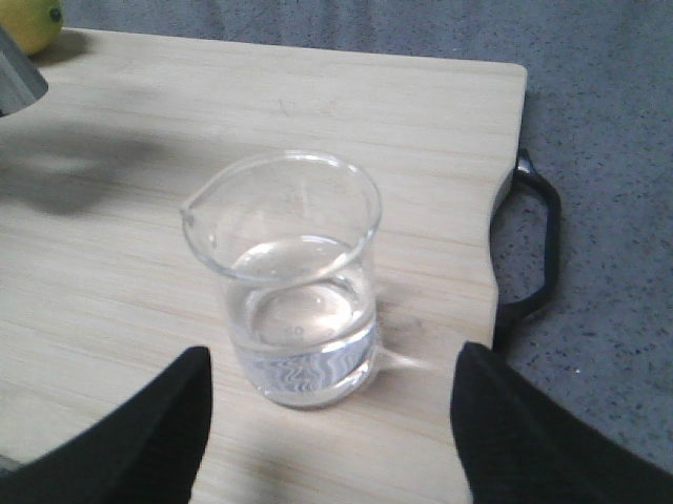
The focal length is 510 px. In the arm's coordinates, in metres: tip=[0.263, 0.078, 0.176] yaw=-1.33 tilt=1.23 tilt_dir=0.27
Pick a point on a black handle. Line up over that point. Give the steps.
Black handle: at (552, 247)
Spot straight below the gripper: (359, 464)
Error right in the picture ≈ 0.083 m
Error up in the picture ≈ 0.088 m
Picture right, in the arm's axes = (cos(yaw), sin(yaw)) = (cos(-1.33), sin(-1.33)) = (0.238, -0.971)
Picture up, in the arm's axes = (-sin(yaw), cos(yaw)) = (0.971, 0.238)
Move = error right × picture right + error up × picture up = 0.083 × (0.238, -0.971) + 0.088 × (0.971, 0.238) = (0.105, -0.060) m
Target = tip + move = (0.263, 0.078) + (0.105, -0.060) = (0.368, 0.018) m
Distance to move = √(0.105² + (-0.060)²) = 0.121 m
Lined up to begin with (within 0.02 m)? 0.121 ≥ 0.02, so no
